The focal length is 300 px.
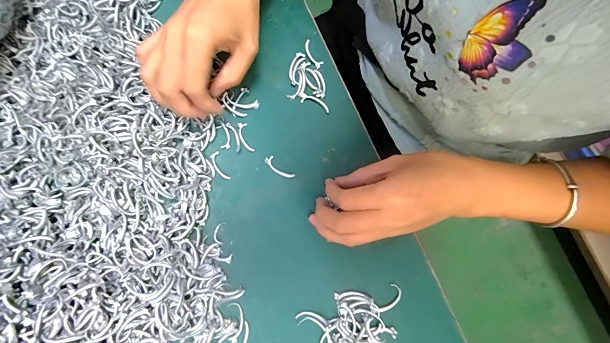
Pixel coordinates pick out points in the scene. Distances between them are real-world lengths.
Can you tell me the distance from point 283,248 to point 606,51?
0.24 meters

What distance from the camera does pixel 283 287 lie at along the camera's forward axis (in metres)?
0.27

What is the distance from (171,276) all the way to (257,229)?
81 millimetres

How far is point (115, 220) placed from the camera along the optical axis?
27.0 centimetres

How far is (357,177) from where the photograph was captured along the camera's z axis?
10.44 inches

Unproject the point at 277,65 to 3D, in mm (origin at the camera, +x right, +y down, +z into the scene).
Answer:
(-28, -107, 302)

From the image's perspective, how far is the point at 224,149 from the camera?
0.950ft

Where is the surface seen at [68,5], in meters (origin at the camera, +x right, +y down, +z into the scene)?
(-0.243, -0.170, 0.308)

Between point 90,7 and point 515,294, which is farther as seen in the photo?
point 515,294

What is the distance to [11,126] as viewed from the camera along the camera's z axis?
11.40 inches

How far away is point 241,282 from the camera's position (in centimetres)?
26.6

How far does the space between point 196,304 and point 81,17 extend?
31.0 cm

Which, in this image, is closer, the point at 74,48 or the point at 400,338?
the point at 400,338

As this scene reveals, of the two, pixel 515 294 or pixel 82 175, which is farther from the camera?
pixel 515 294

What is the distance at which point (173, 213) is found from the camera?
0.28m

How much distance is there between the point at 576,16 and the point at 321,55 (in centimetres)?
19.8

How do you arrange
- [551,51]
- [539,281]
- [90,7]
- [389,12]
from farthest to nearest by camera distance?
[539,281]
[90,7]
[389,12]
[551,51]

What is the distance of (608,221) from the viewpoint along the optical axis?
25.9 centimetres

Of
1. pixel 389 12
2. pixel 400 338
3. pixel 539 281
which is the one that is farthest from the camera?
pixel 539 281

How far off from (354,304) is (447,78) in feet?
0.65

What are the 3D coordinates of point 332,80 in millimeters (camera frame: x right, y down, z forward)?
(27, -90, 298)

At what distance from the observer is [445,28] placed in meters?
0.20

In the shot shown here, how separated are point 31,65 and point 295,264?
321 millimetres
